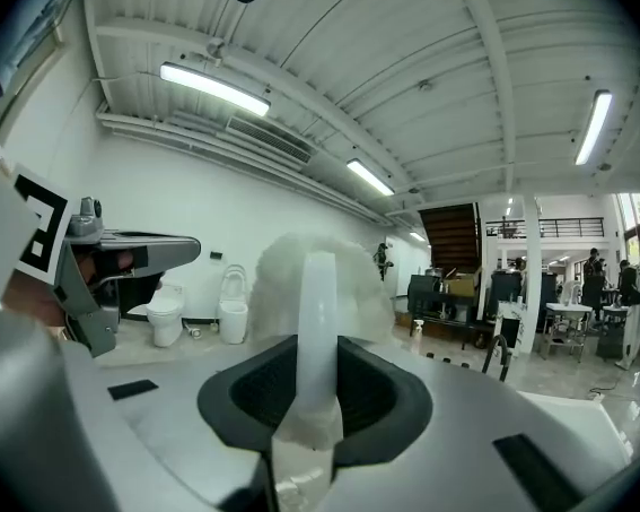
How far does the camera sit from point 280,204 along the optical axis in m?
3.050

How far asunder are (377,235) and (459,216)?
7.452 ft

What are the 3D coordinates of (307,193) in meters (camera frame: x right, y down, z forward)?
(-0.245, -1.234, 3.274)

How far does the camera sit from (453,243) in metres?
3.926

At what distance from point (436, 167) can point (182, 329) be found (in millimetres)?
4599

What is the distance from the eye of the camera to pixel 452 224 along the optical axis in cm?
355.9

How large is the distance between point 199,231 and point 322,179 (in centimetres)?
254.0

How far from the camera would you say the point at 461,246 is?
3801 mm

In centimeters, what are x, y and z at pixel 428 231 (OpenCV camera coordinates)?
(292.4, -66.4, 415.8)

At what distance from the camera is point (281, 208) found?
10.059 feet

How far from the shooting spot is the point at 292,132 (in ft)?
6.166

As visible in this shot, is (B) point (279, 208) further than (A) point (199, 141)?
Yes

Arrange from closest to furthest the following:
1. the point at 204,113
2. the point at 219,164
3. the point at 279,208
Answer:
1. the point at 204,113
2. the point at 219,164
3. the point at 279,208

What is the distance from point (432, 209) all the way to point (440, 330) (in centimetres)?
274.3

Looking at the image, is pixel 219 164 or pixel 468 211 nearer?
pixel 219 164

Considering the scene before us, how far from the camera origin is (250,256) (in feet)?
8.866

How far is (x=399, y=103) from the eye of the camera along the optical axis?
1.410 metres

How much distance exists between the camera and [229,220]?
2498 mm

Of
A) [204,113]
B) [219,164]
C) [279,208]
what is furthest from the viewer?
[279,208]

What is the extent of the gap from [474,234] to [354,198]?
124.15 inches

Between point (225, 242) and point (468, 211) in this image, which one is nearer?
point (225, 242)

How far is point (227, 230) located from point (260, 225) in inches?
21.97

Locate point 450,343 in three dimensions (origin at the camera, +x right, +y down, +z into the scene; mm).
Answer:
(2306, 1536, 2405)
